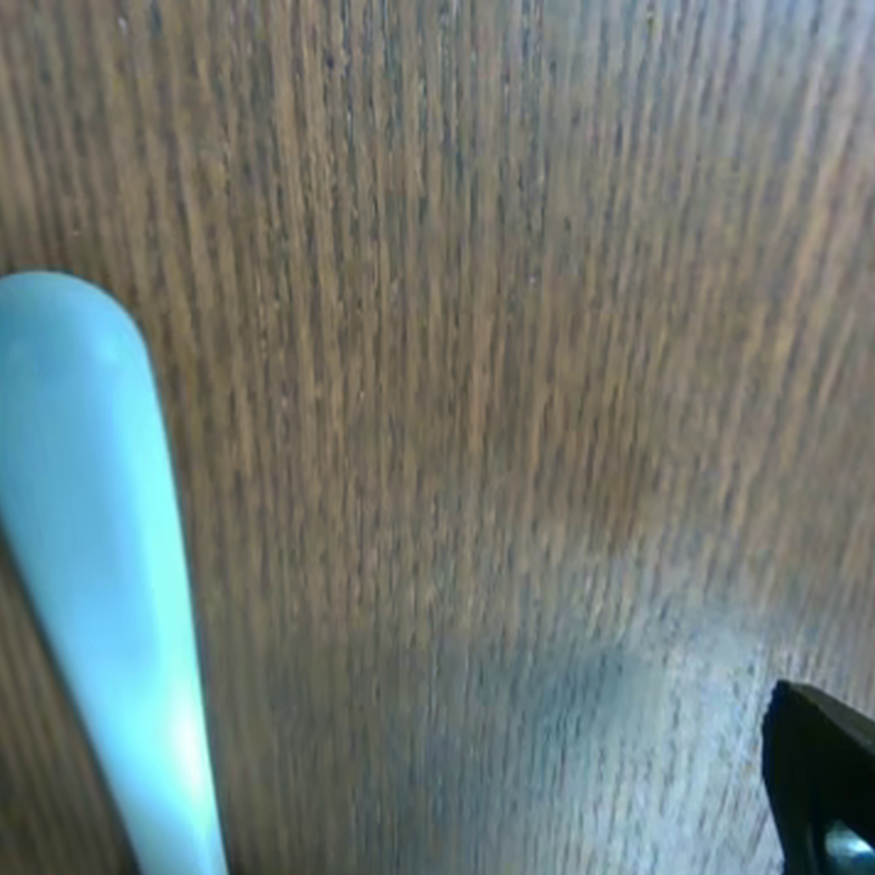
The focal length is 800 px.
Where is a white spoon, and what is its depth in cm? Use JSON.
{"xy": [45, 356], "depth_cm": 8.5}
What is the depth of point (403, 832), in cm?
13.0
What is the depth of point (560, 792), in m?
0.128
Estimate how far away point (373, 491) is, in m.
0.103
